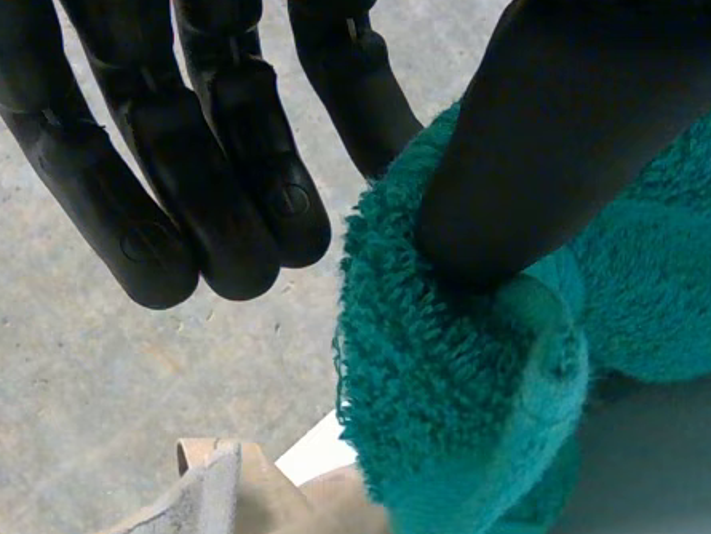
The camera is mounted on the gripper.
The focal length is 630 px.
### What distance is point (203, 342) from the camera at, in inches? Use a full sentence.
Seen from the camera, point (203, 342) lies at a depth of 22.8 in.

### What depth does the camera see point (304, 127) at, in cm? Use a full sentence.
From the viewpoint of this photo, point (304, 127) is 60.6 cm away.

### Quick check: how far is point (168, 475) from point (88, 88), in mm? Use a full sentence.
Taking depth into account, point (168, 475) and point (88, 88) are 361 mm apart.

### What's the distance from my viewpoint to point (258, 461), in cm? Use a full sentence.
Looking through the camera, point (258, 461) is about 25.9 cm away.

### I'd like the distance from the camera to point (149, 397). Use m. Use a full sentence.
The z-distance from the camera to point (149, 397) is 0.565 m.

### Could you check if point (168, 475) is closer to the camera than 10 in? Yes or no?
No

